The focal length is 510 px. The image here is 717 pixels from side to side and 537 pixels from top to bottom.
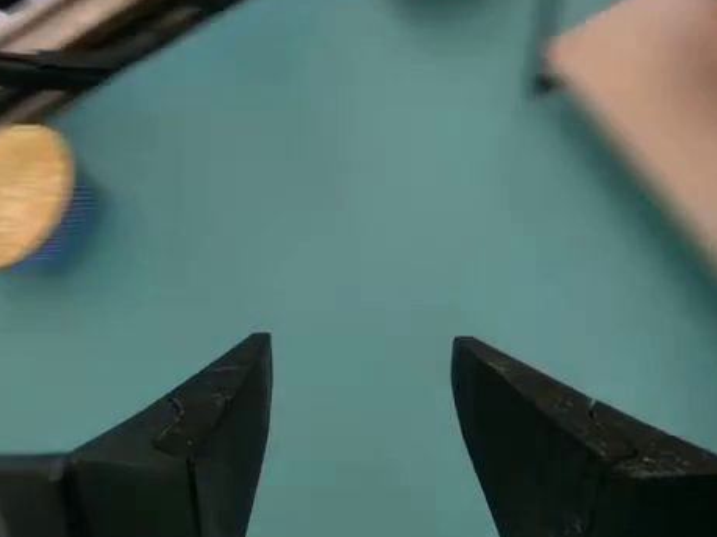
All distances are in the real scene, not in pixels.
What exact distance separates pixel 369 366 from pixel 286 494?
96 millimetres

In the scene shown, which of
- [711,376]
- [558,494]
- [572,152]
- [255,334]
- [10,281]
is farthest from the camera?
[10,281]

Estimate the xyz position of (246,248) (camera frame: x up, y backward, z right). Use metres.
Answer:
(0.014, -0.371, -0.083)

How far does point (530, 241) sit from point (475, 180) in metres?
0.055

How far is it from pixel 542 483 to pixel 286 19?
1.404 ft

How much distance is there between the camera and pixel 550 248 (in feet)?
1.093

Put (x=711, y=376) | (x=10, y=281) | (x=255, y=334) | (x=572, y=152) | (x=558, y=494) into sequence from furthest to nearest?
(x=10, y=281) → (x=572, y=152) → (x=711, y=376) → (x=255, y=334) → (x=558, y=494)

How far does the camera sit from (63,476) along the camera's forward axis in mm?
34

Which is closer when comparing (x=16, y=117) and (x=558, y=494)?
(x=558, y=494)

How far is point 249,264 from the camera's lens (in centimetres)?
36.7

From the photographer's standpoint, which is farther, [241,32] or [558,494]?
[241,32]

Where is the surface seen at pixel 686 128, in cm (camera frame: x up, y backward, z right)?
(7.6, -29.2, 17.8)

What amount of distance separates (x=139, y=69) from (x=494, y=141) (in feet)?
1.010

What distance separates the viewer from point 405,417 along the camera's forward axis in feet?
1.049

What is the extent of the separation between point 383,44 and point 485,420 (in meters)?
0.365

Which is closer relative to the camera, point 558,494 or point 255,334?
point 558,494

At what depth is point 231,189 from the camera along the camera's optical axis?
38.6 cm

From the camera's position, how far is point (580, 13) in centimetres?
37.4

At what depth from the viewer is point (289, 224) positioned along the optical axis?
370 mm

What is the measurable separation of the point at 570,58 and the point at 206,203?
265mm

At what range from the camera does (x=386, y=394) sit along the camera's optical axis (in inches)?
12.81

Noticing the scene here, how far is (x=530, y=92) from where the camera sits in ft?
1.196

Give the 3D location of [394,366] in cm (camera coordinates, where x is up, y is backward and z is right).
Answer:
(-6.2, -33.0, 2.2)
